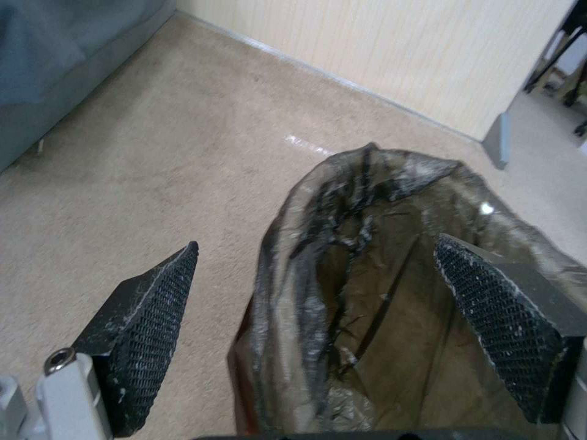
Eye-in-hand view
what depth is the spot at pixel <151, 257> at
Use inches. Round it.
18 inches
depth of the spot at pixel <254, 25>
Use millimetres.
1121 millimetres
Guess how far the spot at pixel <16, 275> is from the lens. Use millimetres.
374 millimetres
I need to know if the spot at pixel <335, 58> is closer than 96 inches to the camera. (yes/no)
yes
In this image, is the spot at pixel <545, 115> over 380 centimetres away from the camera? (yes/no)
no
